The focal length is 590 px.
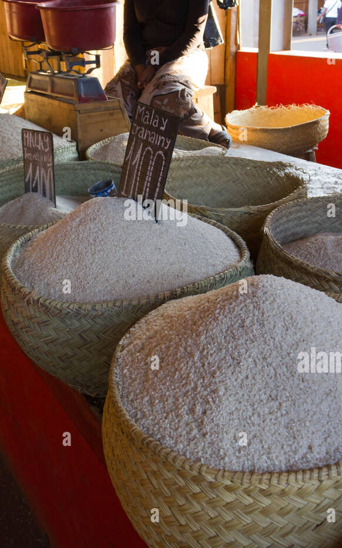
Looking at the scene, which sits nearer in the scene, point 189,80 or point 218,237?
point 218,237

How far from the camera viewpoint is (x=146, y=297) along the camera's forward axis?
86 cm

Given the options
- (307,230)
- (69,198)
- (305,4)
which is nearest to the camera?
(307,230)

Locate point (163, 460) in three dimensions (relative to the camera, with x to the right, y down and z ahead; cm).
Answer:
(-1, 18, 59)

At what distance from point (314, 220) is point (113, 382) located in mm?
669

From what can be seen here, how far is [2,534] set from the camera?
4.72 ft

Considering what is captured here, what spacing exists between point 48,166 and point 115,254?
0.47 metres

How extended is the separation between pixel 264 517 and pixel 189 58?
263 cm

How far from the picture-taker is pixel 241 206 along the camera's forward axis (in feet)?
5.01

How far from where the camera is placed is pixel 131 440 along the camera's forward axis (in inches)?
24.5

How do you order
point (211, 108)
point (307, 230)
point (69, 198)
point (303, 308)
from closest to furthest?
point (303, 308)
point (307, 230)
point (69, 198)
point (211, 108)

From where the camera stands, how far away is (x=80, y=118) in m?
1.94

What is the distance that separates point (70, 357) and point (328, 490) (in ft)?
1.45

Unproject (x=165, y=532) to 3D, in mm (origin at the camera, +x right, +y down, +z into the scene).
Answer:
(-6, 252, 597)

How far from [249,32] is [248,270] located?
49.4 ft

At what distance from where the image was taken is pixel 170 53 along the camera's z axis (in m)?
2.87

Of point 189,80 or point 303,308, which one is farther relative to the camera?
point 189,80

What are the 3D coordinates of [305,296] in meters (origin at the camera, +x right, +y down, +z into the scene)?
(0.16, 0.03, 0.73)

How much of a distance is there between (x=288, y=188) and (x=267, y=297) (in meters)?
0.74

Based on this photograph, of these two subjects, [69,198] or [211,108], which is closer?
[69,198]

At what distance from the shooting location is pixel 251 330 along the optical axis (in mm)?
680

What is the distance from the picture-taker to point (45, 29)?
6.66 ft

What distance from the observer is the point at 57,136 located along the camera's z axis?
6.39 feet
